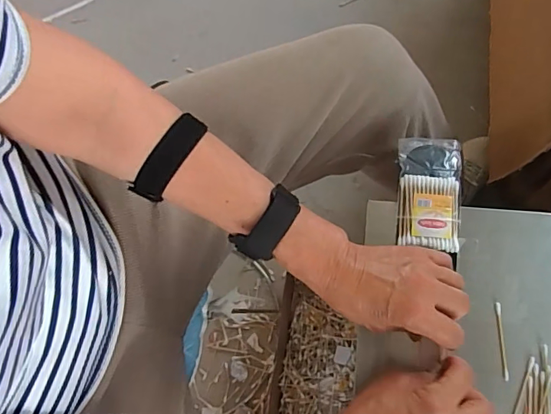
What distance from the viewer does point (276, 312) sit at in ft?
3.002

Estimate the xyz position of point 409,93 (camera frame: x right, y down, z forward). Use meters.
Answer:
(0.152, -0.128, 0.504)

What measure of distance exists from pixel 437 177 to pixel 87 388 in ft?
1.144

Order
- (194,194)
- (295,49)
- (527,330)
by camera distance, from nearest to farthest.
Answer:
(194,194) → (527,330) → (295,49)

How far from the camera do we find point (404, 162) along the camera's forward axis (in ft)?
1.525

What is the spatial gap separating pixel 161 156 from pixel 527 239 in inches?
13.51

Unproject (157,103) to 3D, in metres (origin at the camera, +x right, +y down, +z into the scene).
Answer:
(-0.077, -0.071, 0.341)

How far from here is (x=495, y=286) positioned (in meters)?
0.421

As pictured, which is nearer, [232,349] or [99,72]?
[99,72]

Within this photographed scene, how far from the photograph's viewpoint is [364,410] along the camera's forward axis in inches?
14.03

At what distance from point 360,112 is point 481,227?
171 mm

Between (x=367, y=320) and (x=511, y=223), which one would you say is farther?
(x=511, y=223)

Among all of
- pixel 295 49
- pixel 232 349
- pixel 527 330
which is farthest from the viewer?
pixel 232 349

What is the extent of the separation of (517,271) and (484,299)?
1.68 inches

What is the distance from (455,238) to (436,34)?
2.454 ft

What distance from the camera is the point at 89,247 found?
0.371m

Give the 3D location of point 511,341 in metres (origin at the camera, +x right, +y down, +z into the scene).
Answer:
(0.226, 0.129, 0.408)

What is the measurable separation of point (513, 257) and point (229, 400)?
657 mm

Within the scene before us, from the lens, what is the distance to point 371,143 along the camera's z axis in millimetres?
512

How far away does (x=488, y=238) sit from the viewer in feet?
1.421

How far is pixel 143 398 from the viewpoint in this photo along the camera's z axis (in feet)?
1.396

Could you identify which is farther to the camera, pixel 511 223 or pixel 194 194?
pixel 511 223

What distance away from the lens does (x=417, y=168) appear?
45.4cm
